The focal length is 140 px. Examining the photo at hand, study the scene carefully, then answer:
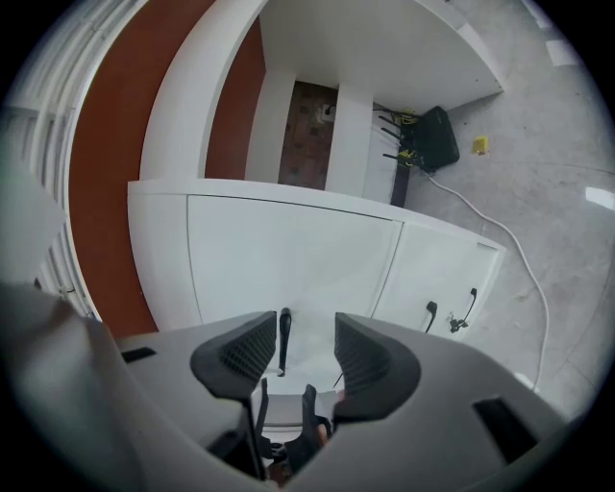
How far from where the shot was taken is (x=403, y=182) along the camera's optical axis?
599 millimetres

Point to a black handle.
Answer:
[284, 337]

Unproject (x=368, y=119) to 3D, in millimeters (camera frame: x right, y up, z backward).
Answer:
(250, 492, -451)

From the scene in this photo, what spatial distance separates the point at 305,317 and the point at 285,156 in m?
0.627

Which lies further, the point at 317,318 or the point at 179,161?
the point at 317,318

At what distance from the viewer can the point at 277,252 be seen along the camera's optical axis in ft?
0.401

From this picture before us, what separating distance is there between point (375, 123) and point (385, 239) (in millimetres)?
684

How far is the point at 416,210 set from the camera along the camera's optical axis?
559mm

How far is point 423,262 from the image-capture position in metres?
0.132

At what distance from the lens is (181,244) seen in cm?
10.6

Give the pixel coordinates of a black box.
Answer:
[433,135]

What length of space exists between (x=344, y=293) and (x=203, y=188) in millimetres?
157

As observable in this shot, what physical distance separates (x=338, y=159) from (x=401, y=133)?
401 mm

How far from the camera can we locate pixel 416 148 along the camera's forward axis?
489 mm

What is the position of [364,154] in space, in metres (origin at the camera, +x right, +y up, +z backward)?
(0.229, 0.345, -0.492)

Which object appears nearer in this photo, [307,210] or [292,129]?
[307,210]

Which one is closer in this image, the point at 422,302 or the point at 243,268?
the point at 243,268

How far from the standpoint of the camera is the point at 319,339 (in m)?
0.150

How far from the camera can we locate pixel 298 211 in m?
0.116
